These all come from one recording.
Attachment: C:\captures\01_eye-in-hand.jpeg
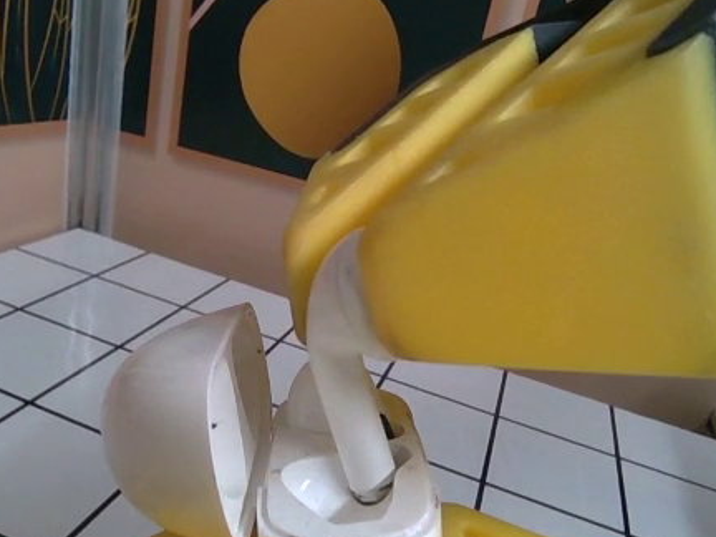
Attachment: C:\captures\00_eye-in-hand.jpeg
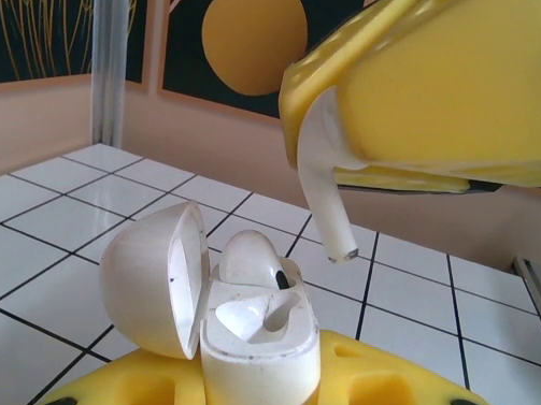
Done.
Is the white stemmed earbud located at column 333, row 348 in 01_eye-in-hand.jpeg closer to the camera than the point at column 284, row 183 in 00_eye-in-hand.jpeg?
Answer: Yes
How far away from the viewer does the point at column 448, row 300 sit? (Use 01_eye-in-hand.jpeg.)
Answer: Around 0.068 metres
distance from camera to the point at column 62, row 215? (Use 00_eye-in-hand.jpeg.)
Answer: Around 0.499 metres
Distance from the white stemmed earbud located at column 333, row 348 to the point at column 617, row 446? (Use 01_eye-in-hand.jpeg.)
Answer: Around 0.535 metres
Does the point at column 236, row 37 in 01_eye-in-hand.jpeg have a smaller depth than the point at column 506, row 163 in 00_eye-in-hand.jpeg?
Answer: No
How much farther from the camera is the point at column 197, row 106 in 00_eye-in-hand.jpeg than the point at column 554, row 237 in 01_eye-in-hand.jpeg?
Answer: 0.670 metres
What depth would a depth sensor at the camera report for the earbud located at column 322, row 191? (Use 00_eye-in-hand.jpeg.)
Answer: Around 0.081 metres
